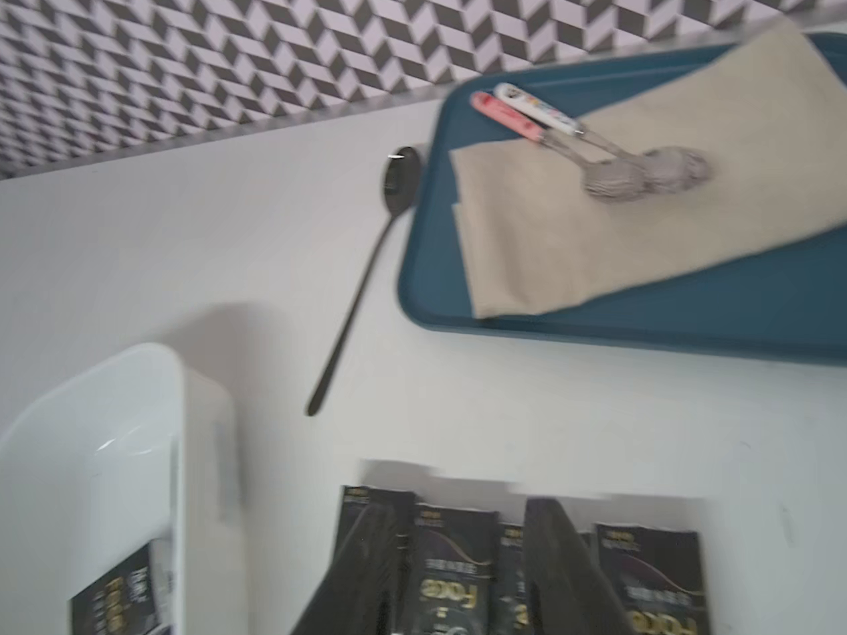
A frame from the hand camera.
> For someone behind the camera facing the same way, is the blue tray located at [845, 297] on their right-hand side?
yes
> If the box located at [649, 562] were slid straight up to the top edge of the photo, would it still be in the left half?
no
